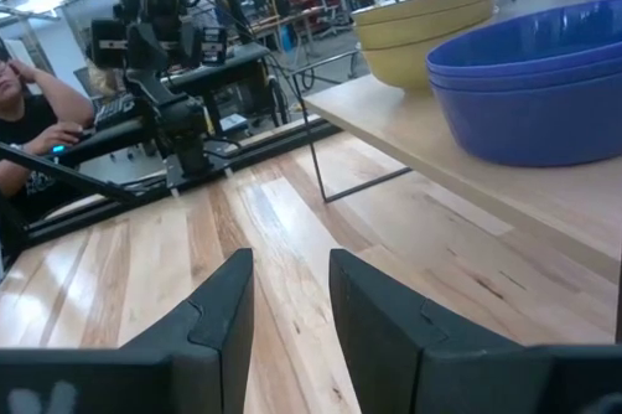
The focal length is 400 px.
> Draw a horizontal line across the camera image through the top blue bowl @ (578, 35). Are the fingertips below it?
Yes.
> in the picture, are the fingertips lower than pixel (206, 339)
No.
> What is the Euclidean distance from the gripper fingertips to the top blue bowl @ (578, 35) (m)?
0.256 metres.
